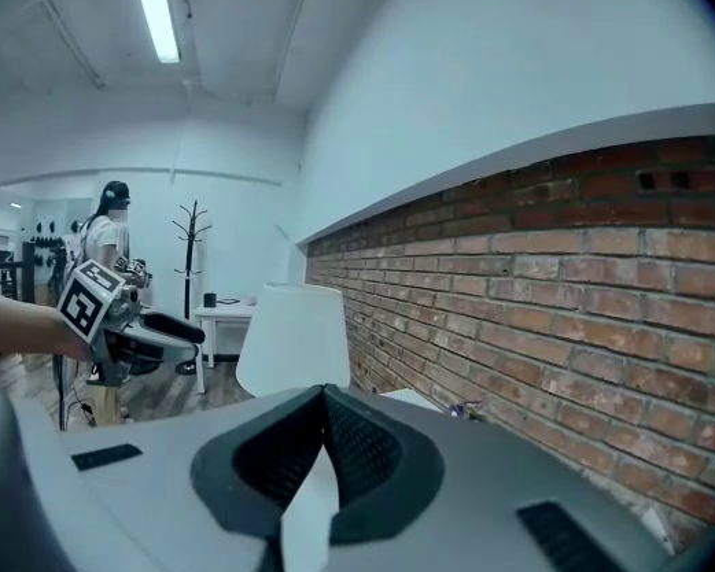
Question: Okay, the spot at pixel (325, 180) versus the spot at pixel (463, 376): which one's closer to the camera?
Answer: The spot at pixel (463, 376)

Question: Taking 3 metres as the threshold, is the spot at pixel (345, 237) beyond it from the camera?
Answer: Nope

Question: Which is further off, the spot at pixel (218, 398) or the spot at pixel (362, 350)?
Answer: The spot at pixel (218, 398)

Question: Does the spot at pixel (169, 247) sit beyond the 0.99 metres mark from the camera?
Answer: Yep

